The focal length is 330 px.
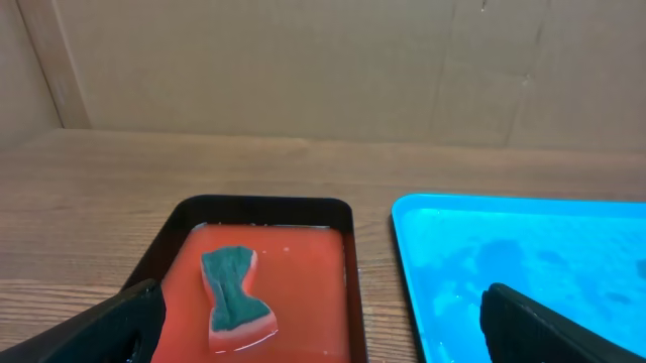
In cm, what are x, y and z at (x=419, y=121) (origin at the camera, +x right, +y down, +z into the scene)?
(17.4, -11.1, 59.7)

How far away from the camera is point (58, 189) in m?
0.442

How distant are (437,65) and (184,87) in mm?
446

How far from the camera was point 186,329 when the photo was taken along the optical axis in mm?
261

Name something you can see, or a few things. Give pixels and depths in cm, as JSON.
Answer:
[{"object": "sponge", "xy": [235, 292], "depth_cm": 26.4}, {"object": "tray", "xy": [525, 251], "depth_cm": 35.3}]

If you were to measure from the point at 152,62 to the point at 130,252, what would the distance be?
37.9 cm

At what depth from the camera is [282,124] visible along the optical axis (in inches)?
24.16

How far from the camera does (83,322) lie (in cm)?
6.7

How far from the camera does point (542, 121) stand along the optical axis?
586mm

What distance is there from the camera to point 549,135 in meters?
0.598

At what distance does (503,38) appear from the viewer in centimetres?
52.6

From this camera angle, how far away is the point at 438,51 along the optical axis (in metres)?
0.540

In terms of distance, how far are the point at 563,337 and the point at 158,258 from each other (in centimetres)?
30.9

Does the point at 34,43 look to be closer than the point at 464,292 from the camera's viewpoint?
No

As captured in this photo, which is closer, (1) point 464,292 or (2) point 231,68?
(1) point 464,292

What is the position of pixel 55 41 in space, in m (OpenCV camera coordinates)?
(-0.467, -0.244, 0.563)

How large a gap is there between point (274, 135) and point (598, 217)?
1.658 feet

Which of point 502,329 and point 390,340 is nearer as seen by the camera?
point 502,329
